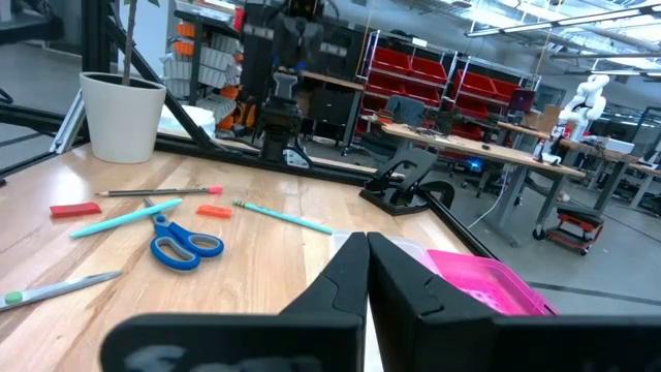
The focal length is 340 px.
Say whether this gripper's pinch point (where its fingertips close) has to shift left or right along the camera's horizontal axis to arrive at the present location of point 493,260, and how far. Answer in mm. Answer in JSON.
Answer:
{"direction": "right", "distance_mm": 227}

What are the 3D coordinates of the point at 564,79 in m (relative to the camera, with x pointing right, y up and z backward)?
(3.509, 1.643, -4.992)

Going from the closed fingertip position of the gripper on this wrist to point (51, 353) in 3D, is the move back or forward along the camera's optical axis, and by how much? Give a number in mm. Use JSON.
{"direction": "forward", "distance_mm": 133}

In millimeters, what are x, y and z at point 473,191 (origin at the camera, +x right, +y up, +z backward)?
(1801, -47, -4240)

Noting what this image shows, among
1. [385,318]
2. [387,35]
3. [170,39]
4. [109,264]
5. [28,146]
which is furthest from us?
[387,35]

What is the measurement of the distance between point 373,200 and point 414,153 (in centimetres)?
14.5

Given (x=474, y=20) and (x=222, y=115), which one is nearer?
(x=222, y=115)

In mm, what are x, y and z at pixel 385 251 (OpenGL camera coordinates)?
(14, -17, -89)

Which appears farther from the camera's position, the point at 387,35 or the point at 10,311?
the point at 387,35

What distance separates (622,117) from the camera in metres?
4.774

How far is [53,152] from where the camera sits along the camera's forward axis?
56.9 centimetres

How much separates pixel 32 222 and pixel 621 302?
3.233m

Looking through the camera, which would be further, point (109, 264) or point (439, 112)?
point (439, 112)

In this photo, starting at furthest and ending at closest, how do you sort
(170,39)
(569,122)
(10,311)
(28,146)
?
1. (569,122)
2. (170,39)
3. (28,146)
4. (10,311)

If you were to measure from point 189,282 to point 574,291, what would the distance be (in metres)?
2.841

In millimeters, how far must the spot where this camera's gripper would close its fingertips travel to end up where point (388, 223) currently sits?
514

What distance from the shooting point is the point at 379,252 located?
0.289ft

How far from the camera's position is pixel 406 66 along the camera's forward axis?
4.413 m

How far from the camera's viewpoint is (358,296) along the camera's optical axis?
6.5 centimetres

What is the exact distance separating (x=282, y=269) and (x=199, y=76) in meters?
2.674

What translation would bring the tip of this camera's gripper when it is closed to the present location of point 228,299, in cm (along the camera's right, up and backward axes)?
(-11.5, -9.4, -22.8)

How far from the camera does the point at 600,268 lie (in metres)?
2.892

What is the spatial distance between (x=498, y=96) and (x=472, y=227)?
242.7 centimetres

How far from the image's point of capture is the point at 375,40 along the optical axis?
4333 mm

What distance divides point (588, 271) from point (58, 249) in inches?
138.03

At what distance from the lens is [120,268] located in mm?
341

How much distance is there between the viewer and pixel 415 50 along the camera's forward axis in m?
4.489
